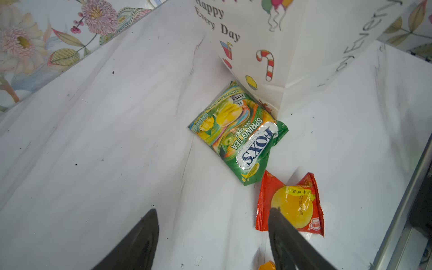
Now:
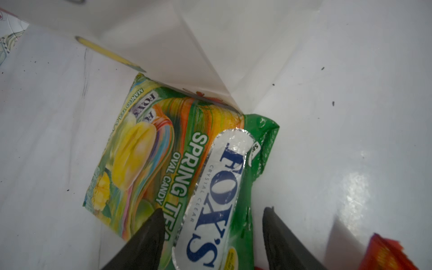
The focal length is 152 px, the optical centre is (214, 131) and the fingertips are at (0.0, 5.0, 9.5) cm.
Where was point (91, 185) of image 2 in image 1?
[200, 119]
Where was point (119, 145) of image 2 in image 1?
[223, 108]
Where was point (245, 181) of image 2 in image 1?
[269, 143]
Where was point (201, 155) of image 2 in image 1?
[258, 126]
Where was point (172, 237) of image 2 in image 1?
[238, 149]
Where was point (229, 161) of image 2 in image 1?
[266, 133]
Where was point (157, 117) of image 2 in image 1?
[243, 105]
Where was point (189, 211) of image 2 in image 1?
[246, 144]
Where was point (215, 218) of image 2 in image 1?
[255, 149]
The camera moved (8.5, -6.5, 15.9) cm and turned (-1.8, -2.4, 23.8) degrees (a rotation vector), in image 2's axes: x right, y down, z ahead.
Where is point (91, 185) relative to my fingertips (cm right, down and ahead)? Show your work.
In image 1: (200, 119)
Lens distortion: small
Without the rotation = (200, 119) rotated by (1.8, 2.4, -23.8) degrees = (202, 120)
Disparity in x = 202 - 91 = 111 px
Pixels from centre = 202 - 214 = -12 px
Depth = (focal length * move right - pixels from centre * move ahead) / disparity = (152 * 8.5 - (-12) * 15.9) / 111 = (1292 - (-190.8)) / 111 = 1482.8 / 111 = 13.4 cm
Right of the camera ≈ -10.9 cm
Down from the camera ≈ 4.4 cm
From the fingertips = (right, down, depth) - fingertips = (-10.9, 4.4, 13.4) - (0.0, 5.0, 9.5) = (-10.9, -0.6, 3.9) cm
Is that point where the fingertips would close? no
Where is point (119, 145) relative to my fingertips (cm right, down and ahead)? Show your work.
In image 1: (223, 108)
Lens distortion: small
Without the rotation = (223, 108) rotated by (1.8, 2.4, -23.8) degrees = (218, 100)
Disparity in x = 218 - 119 = 99 px
Pixels from centre = 218 - 214 = 4 px
Depth = (focal length * move right - pixels from centre * move ahead) / disparity = (152 * 8.5 - 4 * 15.9) / 99 = (1292 - 63.6) / 99 = 1228.4 / 99 = 12.4 cm
Right of the camera ≈ -7.7 cm
Down from the camera ≈ 1.0 cm
From the fingertips = (right, down, depth) - fingertips = (-7.7, 1.0, 12.4) - (0.0, 5.0, 9.5) = (-7.7, -4.0, 2.9) cm
Is that point where the fingertips would close? no
